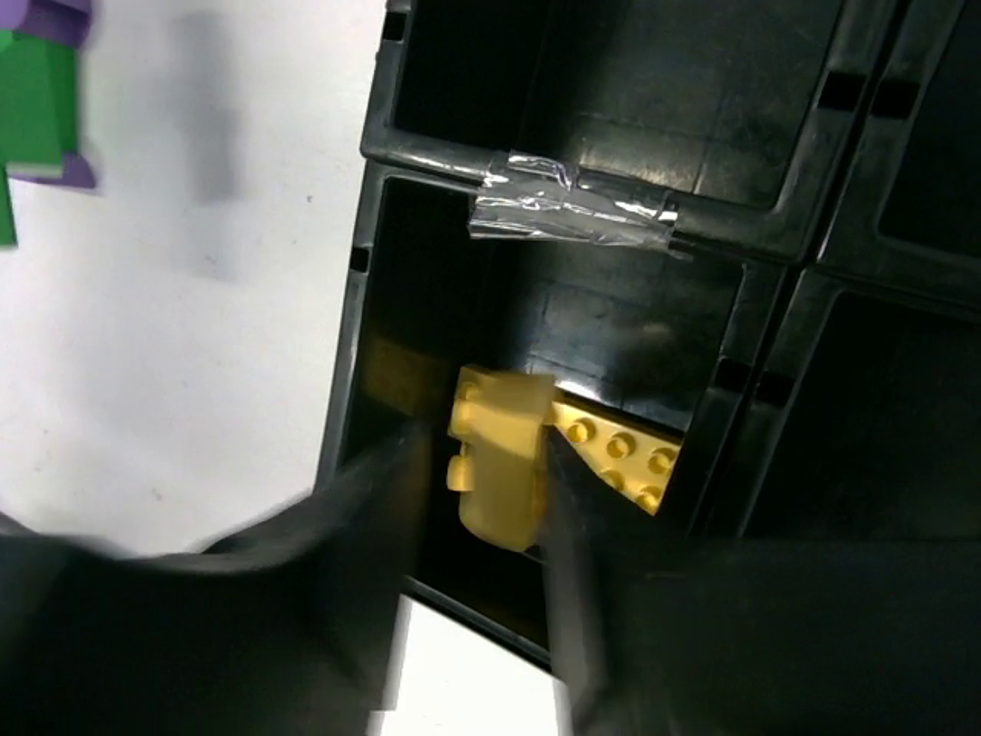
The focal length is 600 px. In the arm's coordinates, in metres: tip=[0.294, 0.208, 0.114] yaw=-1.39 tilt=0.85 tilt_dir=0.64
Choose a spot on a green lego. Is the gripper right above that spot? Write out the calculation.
Green lego: at (39, 103)
Spot straight below the gripper: (486, 436)
Offset right in the picture ≈ -0.202 m
Offset up in the picture ≈ 0.109 m
Picture right, in the arm's axes = (cos(yaw), sin(yaw)) = (cos(-1.39), sin(-1.39)) = (0.180, -0.984)
Picture up, in the arm's axes = (-sin(yaw), cos(yaw)) = (0.984, 0.180)
Move = offset right · picture right + offset up · picture up = -0.202 · (0.180, -0.984) + 0.109 · (0.984, 0.180) = (0.071, 0.218) m
Target = tip + move = (0.294, 0.208) + (0.071, 0.218) = (0.365, 0.426) m
Distance to move = √(0.071² + 0.218²) = 0.229 m
Lined up (within 0.02 m)? 0.229 ≥ 0.02, so no
